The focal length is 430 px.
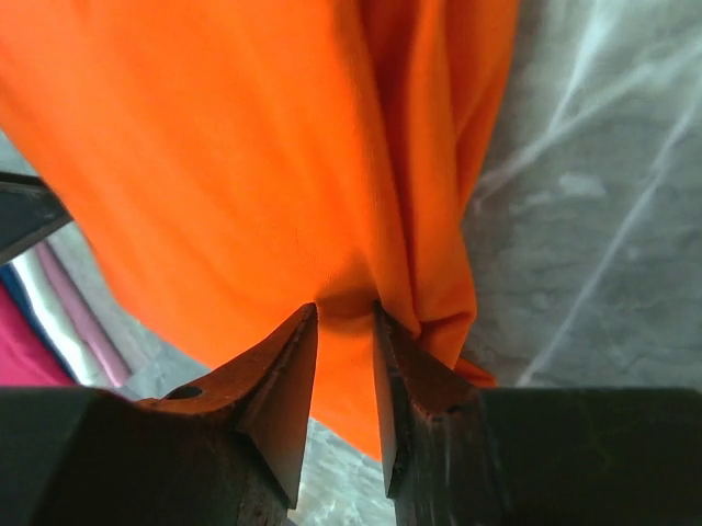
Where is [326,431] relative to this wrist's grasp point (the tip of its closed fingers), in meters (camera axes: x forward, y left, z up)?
(0.099, 0.014, -0.080)

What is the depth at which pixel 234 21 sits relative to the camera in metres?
0.103

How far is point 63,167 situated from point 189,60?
0.370 ft

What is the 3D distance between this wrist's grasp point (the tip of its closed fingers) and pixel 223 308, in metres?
0.069

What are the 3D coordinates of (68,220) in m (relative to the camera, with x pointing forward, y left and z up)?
(0.219, 0.149, 0.020)

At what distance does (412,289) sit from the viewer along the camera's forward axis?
0.392 ft

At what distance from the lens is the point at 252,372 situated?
87 millimetres

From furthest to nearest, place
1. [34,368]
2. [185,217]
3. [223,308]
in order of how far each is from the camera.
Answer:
[34,368] → [223,308] → [185,217]

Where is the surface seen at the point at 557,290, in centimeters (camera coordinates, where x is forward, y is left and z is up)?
(10.8, -5.0, -0.8)

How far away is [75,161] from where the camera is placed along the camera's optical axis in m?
0.186

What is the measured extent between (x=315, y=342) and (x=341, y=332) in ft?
0.040

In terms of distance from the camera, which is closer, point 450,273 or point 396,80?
point 396,80

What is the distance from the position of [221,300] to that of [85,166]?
82mm

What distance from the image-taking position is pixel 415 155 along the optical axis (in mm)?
99

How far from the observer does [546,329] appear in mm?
117

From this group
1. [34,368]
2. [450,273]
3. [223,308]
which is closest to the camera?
[450,273]

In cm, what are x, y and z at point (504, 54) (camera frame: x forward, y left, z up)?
(8.4, -2.8, 4.0)

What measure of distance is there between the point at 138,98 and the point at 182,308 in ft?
0.348

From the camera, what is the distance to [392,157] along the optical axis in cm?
10.4

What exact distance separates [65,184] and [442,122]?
0.189 meters

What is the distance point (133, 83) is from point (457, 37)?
0.360ft

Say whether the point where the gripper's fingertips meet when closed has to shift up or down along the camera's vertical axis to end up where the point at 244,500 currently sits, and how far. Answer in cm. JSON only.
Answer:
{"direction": "down", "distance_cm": 2.0}

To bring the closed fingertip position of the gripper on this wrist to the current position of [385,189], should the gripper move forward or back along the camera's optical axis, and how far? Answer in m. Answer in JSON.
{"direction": "back", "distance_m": 0.043}

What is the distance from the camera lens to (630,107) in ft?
0.259

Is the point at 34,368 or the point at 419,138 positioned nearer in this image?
the point at 419,138

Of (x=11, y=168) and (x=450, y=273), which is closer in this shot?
(x=450, y=273)

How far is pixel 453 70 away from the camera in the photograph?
0.089m
